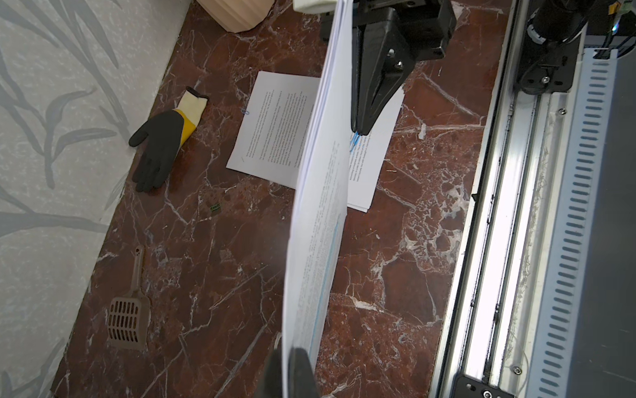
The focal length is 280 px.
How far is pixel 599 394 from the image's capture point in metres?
0.375

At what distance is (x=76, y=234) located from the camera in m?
0.557

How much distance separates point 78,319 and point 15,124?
0.399 metres

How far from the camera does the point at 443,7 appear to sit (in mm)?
224

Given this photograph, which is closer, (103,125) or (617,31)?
(617,31)

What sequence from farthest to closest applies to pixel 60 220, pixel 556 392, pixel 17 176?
pixel 60 220 → pixel 17 176 → pixel 556 392

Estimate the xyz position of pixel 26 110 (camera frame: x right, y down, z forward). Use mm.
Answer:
(-521, -148, 443)

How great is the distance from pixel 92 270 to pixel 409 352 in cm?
68.0

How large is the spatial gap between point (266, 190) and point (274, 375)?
1.538 feet

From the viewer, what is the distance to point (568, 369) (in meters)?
0.387

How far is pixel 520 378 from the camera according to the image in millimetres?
391

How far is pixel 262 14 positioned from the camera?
0.613 m

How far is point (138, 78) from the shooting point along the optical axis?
0.631 metres

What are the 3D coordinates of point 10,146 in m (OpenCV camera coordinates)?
(-0.540, -0.086, 0.431)

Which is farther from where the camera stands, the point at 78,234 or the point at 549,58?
the point at 78,234

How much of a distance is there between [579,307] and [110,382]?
801 mm

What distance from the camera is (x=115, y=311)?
52.1 cm
